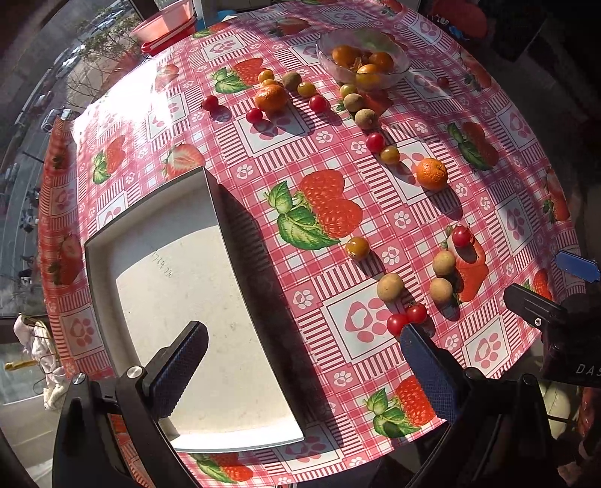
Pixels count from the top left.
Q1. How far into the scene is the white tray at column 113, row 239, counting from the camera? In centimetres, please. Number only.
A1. 23

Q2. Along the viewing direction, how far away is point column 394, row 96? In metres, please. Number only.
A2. 0.24

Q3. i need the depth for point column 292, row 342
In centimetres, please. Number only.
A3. 22

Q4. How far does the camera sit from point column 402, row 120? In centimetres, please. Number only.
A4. 23

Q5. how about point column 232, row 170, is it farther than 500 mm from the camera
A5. no

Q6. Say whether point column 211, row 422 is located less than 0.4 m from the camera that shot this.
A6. yes

